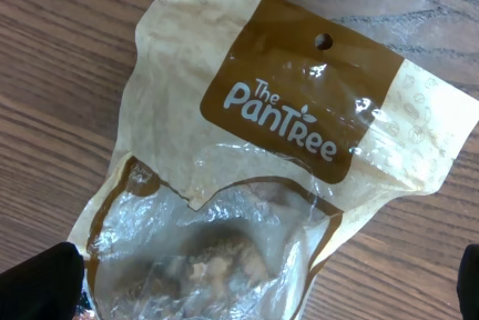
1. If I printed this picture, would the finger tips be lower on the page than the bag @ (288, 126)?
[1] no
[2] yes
[2]
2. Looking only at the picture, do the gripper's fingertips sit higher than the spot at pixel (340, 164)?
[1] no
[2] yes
[1]
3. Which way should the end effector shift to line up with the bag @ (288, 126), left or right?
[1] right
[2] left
[1]
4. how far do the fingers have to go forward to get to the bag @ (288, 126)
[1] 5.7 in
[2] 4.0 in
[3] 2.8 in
[3]
